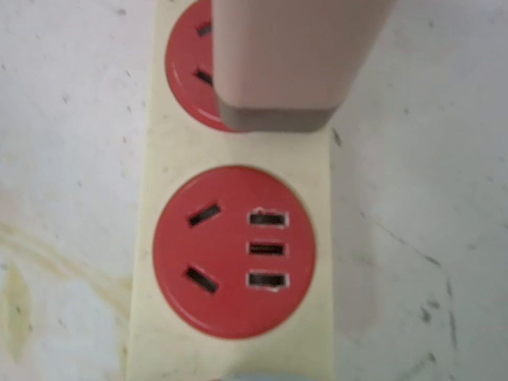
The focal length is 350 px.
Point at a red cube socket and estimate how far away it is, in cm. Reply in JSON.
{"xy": [234, 246], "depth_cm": 7.7}
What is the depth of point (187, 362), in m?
0.075
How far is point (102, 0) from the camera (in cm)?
12.5
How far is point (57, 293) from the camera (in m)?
0.107
